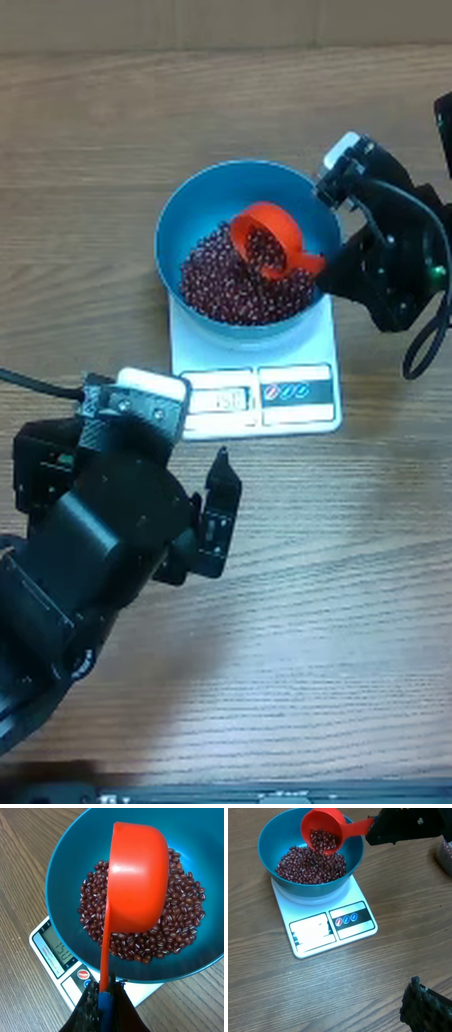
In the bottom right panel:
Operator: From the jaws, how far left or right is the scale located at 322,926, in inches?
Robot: right: 0.8 inches
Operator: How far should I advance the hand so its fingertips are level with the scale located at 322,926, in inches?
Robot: approx. 9.3 inches
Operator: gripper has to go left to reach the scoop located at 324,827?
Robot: no
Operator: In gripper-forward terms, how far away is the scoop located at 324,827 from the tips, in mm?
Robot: approx. 233 millimetres
